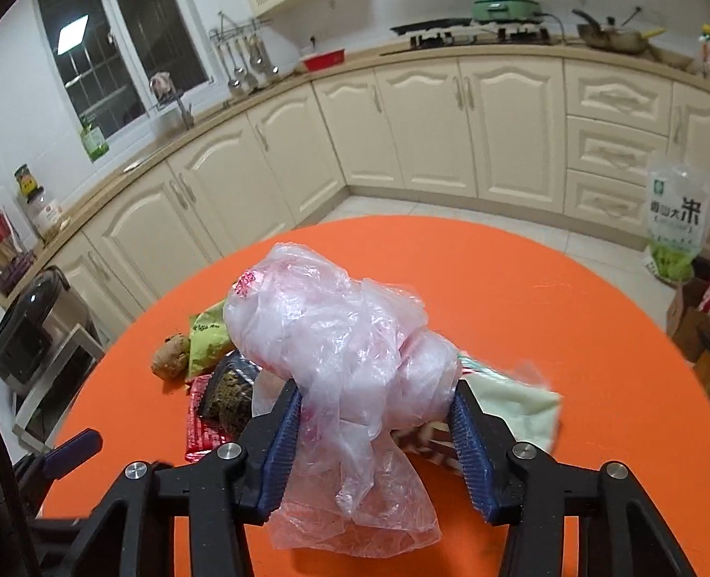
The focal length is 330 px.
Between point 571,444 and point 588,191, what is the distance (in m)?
1.282

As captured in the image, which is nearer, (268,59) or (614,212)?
(614,212)

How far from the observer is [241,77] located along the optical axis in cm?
165.0

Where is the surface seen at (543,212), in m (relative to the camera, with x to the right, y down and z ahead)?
(0.801, -0.337, 1.214)

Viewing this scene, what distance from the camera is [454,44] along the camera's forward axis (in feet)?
3.282

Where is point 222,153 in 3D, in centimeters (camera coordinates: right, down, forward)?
(-56.6, -57.8, 123.1)

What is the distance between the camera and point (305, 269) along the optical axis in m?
0.134

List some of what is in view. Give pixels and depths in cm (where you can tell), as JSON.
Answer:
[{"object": "rice bag", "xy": [678, 219]}, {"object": "orange round table", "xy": [564, 336], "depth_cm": 16.7}, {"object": "crumpled clear plastic bag", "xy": [340, 346]}]

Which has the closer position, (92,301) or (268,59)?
(92,301)

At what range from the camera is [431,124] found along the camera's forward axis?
126.3 centimetres

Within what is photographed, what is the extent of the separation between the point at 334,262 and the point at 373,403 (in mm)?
191

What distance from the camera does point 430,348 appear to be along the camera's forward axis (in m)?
0.110

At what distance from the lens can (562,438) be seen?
0.127m

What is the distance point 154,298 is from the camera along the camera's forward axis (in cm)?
115.3

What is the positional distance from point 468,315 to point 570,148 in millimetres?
1178

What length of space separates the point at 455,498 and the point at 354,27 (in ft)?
7.416

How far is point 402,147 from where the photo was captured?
144.4 cm

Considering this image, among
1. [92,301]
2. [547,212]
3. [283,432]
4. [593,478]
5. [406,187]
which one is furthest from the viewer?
[406,187]
